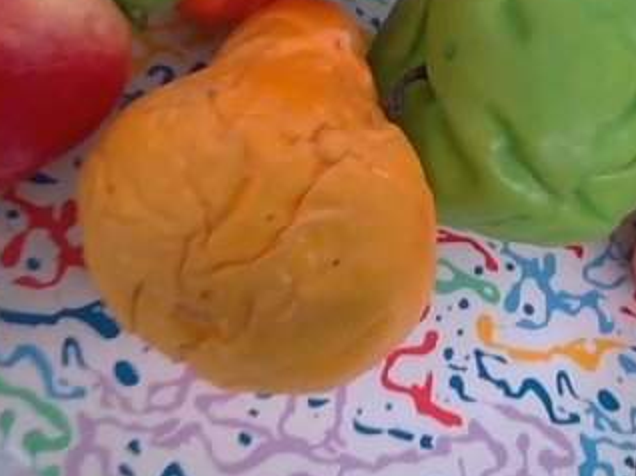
Prompt: Which side of the orange pear-shaped fruit at <263, 213>, right or left, should a spoon go if it must sit between the orange pear-shaped fruit at <263, 213> and the green apple at <553, 73> in the picture?
Response: right

Prompt: Using top-left origin pixel coordinates, which of the orange pear-shaped fruit at <263, 213> or the green apple at <553, 73> has the minimum vertical coordinate?
Response: the green apple

Prompt: If this photo were turned upside down, which would then appear higher in it: the green apple at <553, 73> or the orange pear-shaped fruit at <263, 213>?
Response: the orange pear-shaped fruit

Prompt: Scanning the photo from the right edge inward, does the orange pear-shaped fruit at <263, 213> show up earlier than the green apple at <553, 73>?
Response: no

